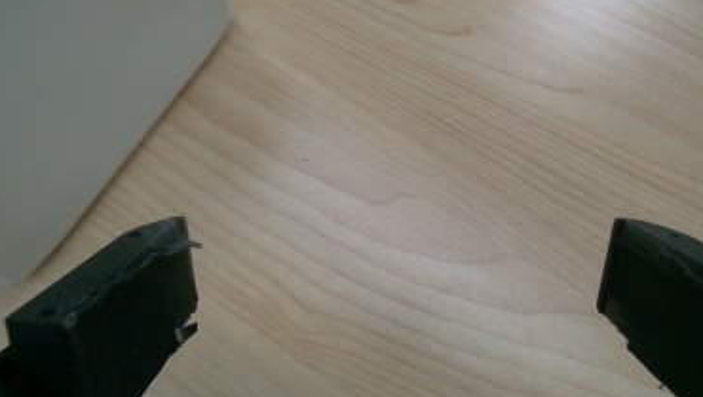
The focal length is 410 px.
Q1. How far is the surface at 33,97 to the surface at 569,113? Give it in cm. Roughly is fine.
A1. Just about 22 centimeters.

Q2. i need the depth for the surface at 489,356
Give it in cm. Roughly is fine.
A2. 17 centimeters or so.

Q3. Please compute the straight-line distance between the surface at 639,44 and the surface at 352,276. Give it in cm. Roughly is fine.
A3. Close to 20 centimeters.

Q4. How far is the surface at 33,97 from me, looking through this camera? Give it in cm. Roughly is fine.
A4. 13 centimeters from the camera.

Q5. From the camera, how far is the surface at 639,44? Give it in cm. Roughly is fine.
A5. The camera is 22 centimeters from the surface at 639,44.

